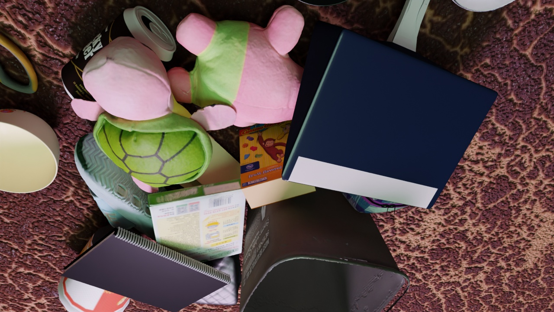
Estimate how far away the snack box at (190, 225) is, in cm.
59.7
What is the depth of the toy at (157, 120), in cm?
45.8
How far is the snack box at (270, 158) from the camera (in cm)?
55.2
